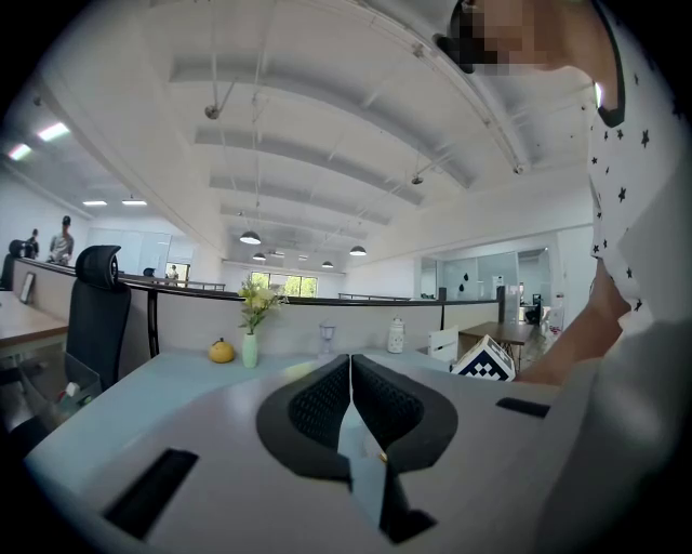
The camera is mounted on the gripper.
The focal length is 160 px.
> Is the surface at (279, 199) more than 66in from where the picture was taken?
yes
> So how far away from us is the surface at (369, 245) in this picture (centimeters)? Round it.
611cm
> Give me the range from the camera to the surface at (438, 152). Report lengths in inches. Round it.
93in
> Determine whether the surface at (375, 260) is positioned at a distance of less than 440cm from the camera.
no
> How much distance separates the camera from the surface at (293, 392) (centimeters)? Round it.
6cm
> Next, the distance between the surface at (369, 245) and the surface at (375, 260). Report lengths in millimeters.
711mm
